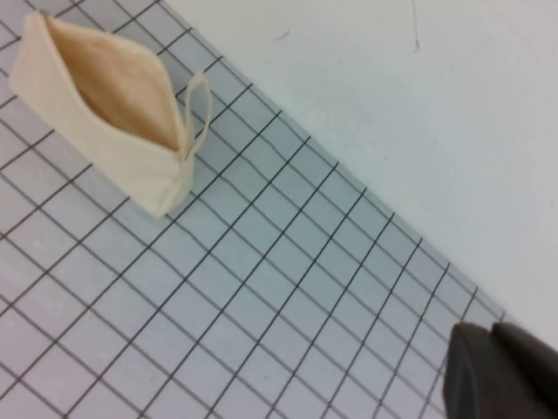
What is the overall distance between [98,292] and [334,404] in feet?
0.91

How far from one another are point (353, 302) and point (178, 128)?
11.58 inches

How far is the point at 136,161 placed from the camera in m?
0.48

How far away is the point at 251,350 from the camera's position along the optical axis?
1.799 feet

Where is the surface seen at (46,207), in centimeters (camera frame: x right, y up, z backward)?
(-21.2, 0.8, -49.7)

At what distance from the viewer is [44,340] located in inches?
18.19

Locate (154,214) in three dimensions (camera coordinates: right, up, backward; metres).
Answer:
(-0.118, 0.001, -0.530)

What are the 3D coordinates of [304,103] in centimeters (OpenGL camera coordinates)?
(4.0, 13.6, -63.6)

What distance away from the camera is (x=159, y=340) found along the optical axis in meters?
0.51

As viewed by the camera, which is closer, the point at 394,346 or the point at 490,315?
the point at 394,346

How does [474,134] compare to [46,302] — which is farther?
[474,134]

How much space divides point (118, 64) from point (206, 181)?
0.15m

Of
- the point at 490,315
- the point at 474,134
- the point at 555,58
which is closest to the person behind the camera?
the point at 555,58

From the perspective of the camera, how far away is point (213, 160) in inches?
23.66

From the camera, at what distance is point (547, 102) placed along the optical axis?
48.2 cm

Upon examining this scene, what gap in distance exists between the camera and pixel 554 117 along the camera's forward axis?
0.49 m

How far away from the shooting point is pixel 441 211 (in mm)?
648

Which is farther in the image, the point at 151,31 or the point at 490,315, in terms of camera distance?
the point at 490,315

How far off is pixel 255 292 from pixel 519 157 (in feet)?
1.00

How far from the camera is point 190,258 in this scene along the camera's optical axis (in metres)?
0.55

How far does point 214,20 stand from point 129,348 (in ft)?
1.26

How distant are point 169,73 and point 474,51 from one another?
12.89 inches

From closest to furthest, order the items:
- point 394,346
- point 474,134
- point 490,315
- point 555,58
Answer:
point 555,58 → point 474,134 → point 394,346 → point 490,315
